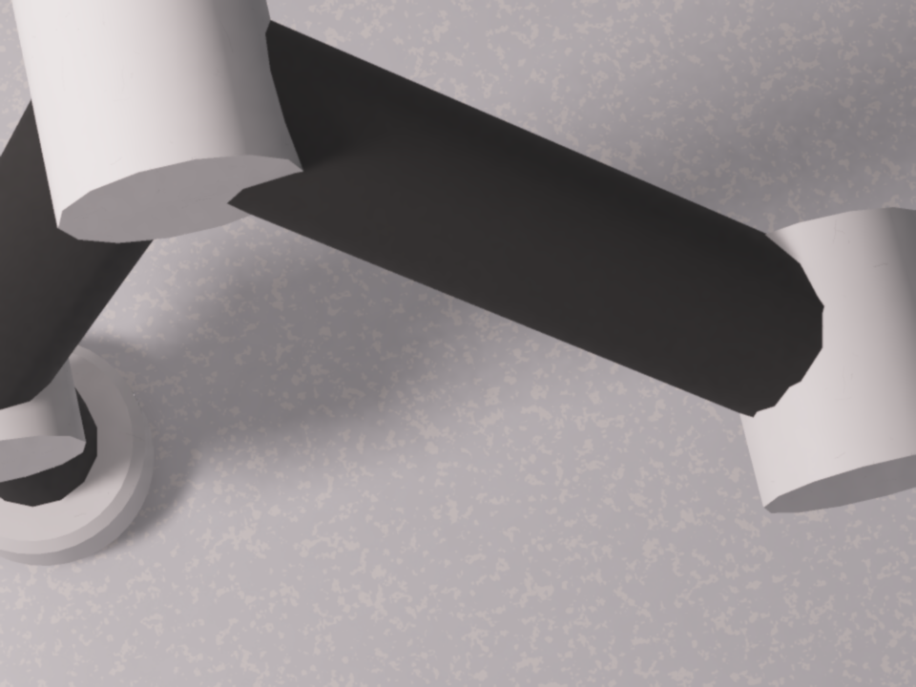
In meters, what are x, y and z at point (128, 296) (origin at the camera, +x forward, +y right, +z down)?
(1.120, -0.122, -0.018)

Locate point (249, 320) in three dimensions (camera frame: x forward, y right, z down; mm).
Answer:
(1117, -77, -9)

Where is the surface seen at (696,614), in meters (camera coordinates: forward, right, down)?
(1.090, 0.086, 0.098)

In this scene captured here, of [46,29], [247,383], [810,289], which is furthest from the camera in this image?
[247,383]

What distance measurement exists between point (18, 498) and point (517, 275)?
364mm

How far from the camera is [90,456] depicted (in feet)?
3.478

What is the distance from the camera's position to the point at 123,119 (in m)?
0.692

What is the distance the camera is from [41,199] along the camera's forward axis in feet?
2.499

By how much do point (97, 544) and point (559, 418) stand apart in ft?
0.571

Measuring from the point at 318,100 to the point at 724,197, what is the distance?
16.95 inches

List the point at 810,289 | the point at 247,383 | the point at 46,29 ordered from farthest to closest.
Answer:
the point at 247,383 > the point at 810,289 > the point at 46,29

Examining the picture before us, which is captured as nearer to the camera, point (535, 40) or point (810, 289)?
point (810, 289)

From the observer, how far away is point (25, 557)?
3.533 feet

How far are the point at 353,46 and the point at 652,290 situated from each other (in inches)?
16.38

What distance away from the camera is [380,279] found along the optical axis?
44.09 inches

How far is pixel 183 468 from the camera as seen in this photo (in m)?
1.105

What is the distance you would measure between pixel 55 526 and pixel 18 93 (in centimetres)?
17.7

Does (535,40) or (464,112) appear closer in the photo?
(464,112)

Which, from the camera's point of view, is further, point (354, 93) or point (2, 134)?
point (2, 134)

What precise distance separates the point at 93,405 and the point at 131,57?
394 millimetres

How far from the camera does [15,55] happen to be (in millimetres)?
1142

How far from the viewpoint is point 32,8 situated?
711 millimetres

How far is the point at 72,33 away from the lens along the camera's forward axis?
0.701 meters
